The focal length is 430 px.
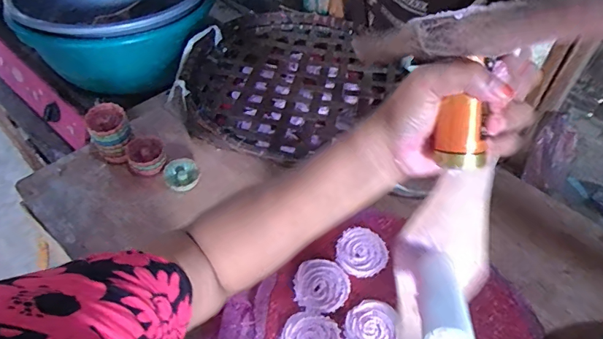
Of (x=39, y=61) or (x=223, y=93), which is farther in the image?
(x=39, y=61)

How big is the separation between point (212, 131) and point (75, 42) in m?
0.346

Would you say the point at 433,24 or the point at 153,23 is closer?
the point at 433,24

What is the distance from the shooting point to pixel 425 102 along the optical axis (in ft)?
0.926

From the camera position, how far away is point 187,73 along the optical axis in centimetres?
80.0

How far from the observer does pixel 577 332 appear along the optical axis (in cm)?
60.3

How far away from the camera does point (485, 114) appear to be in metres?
0.280

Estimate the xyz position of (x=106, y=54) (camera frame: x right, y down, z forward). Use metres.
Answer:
(-0.392, -0.231, 0.856)

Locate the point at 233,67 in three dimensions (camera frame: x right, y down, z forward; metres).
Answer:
(-0.143, -0.213, 0.892)

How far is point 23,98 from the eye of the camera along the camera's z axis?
3.702 feet

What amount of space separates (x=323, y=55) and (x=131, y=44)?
1.330ft

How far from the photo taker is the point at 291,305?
590 millimetres

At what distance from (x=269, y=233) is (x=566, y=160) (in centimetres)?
76.4

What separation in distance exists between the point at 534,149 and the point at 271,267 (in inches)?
26.20

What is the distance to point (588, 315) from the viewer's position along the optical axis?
622 mm

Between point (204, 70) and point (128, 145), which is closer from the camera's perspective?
point (128, 145)

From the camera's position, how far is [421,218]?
344 mm

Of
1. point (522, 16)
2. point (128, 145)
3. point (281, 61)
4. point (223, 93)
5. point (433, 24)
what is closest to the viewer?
point (522, 16)

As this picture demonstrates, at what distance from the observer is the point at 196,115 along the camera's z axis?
0.741m

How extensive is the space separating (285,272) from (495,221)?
0.369 metres

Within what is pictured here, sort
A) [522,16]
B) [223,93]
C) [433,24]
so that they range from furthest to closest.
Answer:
[223,93] > [433,24] > [522,16]

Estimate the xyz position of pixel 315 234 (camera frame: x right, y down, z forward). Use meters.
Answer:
(0.013, 0.059, 0.386)

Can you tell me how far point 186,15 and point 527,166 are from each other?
2.490ft
